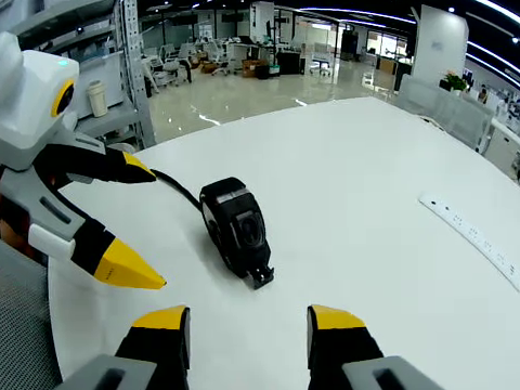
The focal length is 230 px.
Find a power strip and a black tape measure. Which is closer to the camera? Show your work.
Power strip: at (428, 203), depth ≈ 32.2 cm
Black tape measure: at (231, 211), depth ≈ 20.2 cm
Depths: 20.2 < 32.2
Answer: black tape measure
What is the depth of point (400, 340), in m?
0.166
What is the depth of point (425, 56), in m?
3.289
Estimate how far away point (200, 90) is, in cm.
363.0
